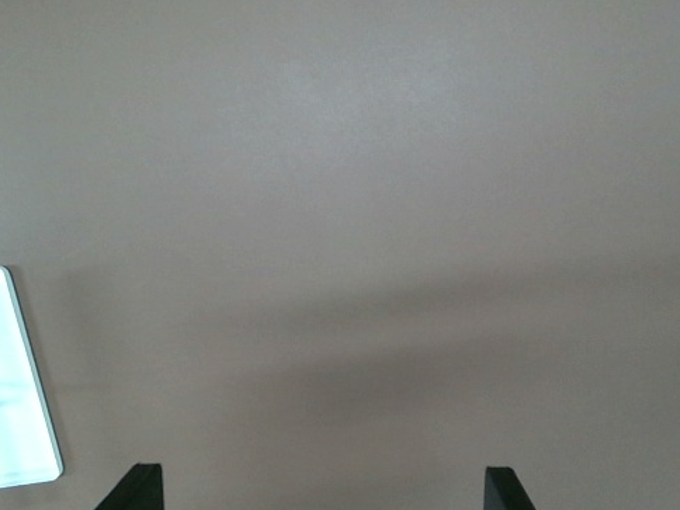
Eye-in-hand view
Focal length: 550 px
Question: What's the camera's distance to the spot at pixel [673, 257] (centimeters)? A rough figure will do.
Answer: 52 centimeters

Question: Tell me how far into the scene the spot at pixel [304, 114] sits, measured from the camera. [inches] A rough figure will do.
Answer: 21 inches

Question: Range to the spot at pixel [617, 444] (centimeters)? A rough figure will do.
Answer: 56 centimeters

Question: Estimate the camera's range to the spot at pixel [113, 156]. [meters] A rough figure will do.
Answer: 0.55 meters

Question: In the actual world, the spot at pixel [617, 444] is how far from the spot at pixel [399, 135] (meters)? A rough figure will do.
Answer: 0.40 meters

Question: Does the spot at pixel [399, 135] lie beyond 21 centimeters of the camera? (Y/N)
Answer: Y

